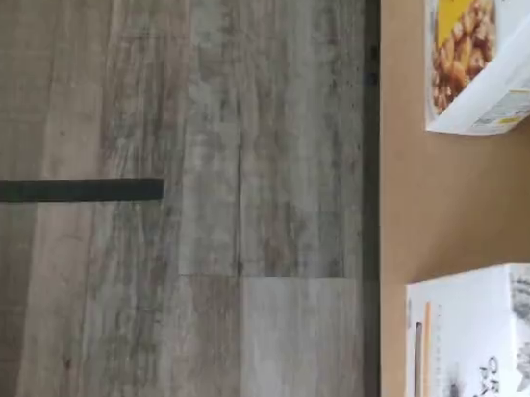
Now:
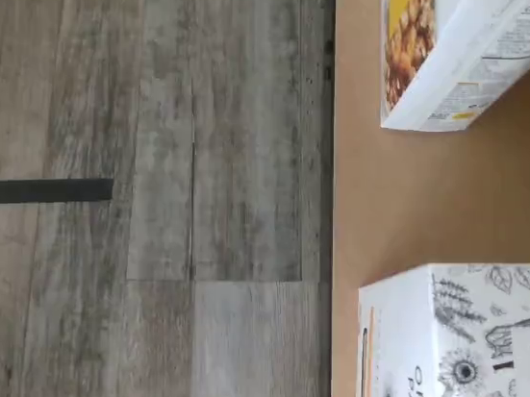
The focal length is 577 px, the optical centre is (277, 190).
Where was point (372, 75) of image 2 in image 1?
[417, 80]
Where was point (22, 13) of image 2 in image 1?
[73, 19]
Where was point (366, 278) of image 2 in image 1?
[415, 275]
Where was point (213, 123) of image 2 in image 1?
[257, 125]
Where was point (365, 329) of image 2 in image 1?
[419, 323]
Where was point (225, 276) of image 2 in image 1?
[271, 273]
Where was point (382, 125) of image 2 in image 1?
[427, 128]
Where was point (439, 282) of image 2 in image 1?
[516, 280]
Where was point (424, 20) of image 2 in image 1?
[482, 33]
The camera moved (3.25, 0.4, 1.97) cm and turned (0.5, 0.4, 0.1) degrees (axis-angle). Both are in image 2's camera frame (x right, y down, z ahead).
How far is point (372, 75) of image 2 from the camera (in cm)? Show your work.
In image 1: (417, 80)
Lens distortion: small
Without the rotation = (417, 80) rotated by (-0.5, -0.4, -0.1) degrees = (412, 85)
Disparity in x = 412 - 372 = 40 px
Pixels from centre = 412 - 277 = 135 px
Depth = (focal length × move right - pixels from centre × move ahead) / disparity = (577 × 3.25 - 135 × 1.97) / 40 = (1875.25 - 265.95) / 40 = 1609.3 / 40 = 40.2 cm
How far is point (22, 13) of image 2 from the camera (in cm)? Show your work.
In image 1: (73, 19)
Lens distortion: small
Without the rotation = (73, 19) rotated by (-0.5, -0.4, -0.1) degrees = (69, 24)
Disparity in x = 69 - 22 = 47 px
Pixels from centre = 69 - 277 = -208 px
Depth = (focal length × move right - pixels from centre × move ahead) / disparity = (577 × 3.25 - (-208) × 1.97) / 47 = (1875.25 - (-409.76)) / 47 = 2285.01 / 47 = 48.6 cm
